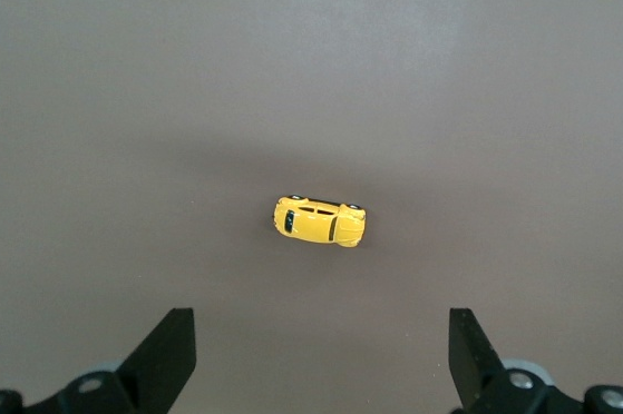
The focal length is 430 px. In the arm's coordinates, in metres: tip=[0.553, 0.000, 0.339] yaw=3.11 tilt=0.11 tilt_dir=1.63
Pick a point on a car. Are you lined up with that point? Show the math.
Car: at (320, 220)
Spot straight below the gripper: (338, 148)
Offset right in the image ≈ -0.022 m
Offset up in the image ≈ -0.074 m
Image right, in the arm's axes = (cos(yaw), sin(yaw)) = (cos(3.11), sin(3.11)) = (-1.000, 0.032)
Image up, in the arm's axes = (-sin(yaw), cos(yaw)) = (-0.032, -1.000)
Move = offset right * image right + offset up * image up = -0.022 * (-1.000, 0.032) + (-0.074) * (-0.032, -1.000) = (0.024, 0.073) m
Target = tip + move = (0.553, 0.000) + (0.024, 0.073) = (0.577, 0.073) m
Distance to move = sqrt(0.024^2 + 0.073^2) = 0.077 m
Lined up (within 0.02 m)? 0.077 >= 0.02, so no
